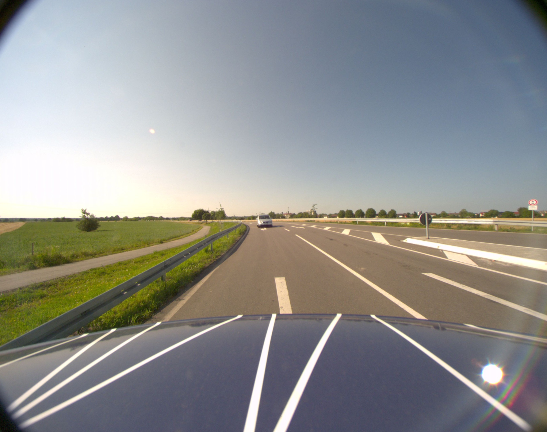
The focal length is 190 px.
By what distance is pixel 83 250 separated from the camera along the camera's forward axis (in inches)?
603

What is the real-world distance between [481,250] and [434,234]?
678 centimetres

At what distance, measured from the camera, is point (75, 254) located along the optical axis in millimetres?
12559

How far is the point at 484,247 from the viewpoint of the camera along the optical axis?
7.19 metres

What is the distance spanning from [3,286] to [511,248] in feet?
63.2

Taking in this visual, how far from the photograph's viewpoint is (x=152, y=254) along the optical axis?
571 inches

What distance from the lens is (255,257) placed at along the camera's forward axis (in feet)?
25.4

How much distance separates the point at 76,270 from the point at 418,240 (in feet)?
55.7

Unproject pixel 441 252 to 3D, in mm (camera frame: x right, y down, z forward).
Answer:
(6412, 1308, 7387)

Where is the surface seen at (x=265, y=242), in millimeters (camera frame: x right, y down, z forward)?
(-569, 1477, 11763)

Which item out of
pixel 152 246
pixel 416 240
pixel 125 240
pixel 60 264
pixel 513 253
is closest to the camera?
pixel 513 253

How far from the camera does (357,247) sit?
356 inches

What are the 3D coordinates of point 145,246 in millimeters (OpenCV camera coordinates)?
(-13428, 2976, 20009)

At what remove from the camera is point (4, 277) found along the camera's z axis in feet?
27.4

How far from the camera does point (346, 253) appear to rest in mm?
7836

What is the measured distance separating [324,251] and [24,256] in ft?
62.9

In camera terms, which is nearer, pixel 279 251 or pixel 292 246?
pixel 279 251

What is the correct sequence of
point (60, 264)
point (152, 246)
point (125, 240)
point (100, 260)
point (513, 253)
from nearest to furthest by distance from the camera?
point (513, 253) < point (60, 264) < point (100, 260) < point (152, 246) < point (125, 240)

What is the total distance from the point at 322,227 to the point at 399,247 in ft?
41.9

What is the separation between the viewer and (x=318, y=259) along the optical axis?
280 inches

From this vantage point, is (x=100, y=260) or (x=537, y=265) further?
(x=100, y=260)

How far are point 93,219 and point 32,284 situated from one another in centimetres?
6486

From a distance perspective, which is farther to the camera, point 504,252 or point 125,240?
point 125,240
